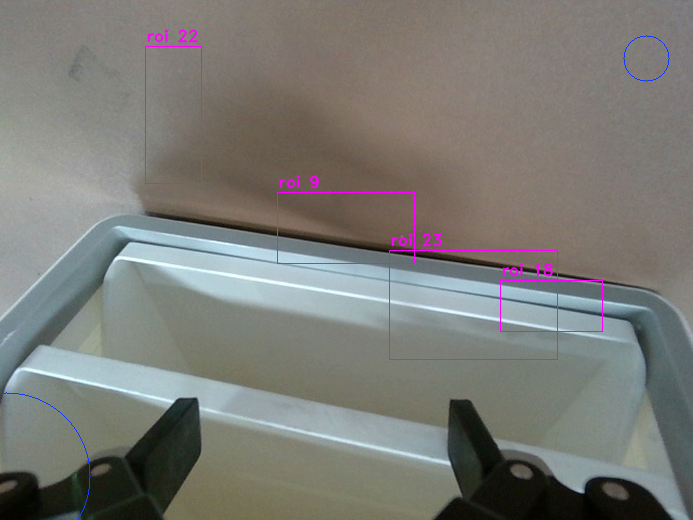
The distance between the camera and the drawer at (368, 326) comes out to eight inches.
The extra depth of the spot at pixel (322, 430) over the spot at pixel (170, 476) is one inch.
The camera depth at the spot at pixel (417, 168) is seven inches.
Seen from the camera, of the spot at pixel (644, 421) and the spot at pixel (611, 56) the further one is the spot at pixel (644, 421).
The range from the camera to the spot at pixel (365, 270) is eight inches.
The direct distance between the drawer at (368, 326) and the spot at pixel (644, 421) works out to five inches.
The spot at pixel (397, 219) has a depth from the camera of eight inches.
